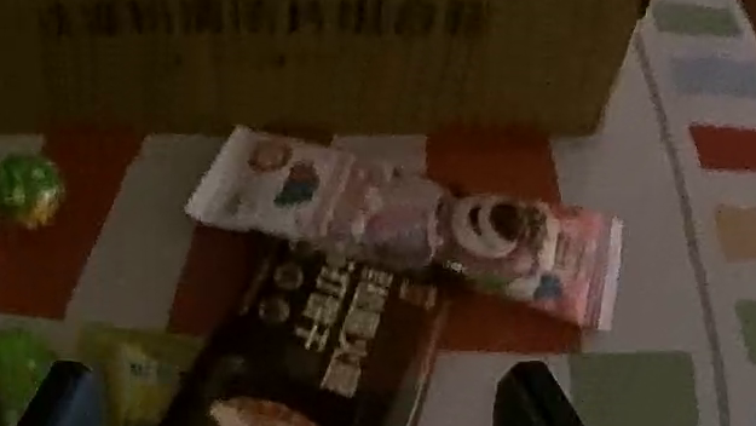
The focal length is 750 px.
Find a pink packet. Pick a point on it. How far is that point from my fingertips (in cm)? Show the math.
Where the fingertips would meet: at (305, 378), depth ≈ 12.9 cm
Pink packet: at (409, 228), depth ≈ 21.1 cm
Forward = object depth - fingertip depth = 21.1 - 12.9 = 8.2 cm
Right of the fingertips ≈ 3.0 cm
Down from the fingertips ≈ -2.1 cm
Straight-line distance = √(forward² + right² + down²) = √(8.2² + 3.0² + (-2.1)²) = 9.0 cm
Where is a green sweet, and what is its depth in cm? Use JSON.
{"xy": [9, 368], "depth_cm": 17.7}
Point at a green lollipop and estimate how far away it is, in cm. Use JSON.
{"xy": [26, 191], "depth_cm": 21.6}
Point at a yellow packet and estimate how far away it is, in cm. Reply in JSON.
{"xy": [143, 378], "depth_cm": 17.5}
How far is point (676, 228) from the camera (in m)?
0.21
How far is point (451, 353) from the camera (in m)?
0.20
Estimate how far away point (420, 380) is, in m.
0.17
